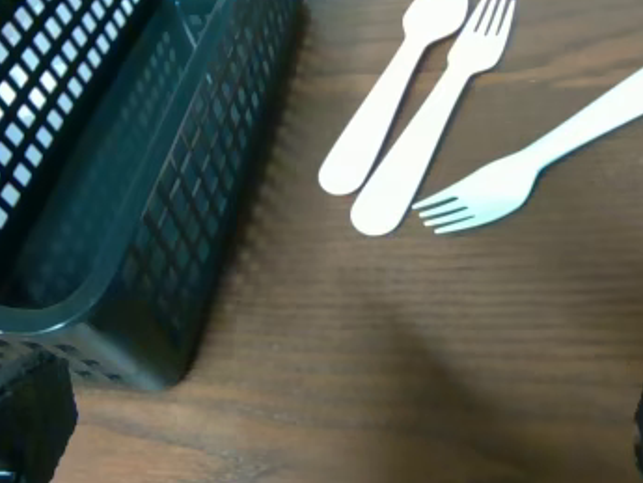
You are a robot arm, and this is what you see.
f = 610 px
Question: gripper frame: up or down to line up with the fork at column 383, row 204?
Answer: Move the gripper down.

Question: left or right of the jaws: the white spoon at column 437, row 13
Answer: Right for the white spoon at column 437, row 13.

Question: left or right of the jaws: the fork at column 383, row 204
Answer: Right for the fork at column 383, row 204.

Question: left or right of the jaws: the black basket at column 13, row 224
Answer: Left for the black basket at column 13, row 224.

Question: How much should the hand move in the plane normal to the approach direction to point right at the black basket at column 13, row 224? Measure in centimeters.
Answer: Go 16.1cm left and 6.5cm down.

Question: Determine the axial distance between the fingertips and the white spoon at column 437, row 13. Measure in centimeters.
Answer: The white spoon at column 437, row 13: 28.4cm.

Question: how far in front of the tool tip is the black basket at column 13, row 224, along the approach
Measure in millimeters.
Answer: Roughly 180mm ahead of the tips.

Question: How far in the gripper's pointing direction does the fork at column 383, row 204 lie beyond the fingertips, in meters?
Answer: Around 0.170m forward.

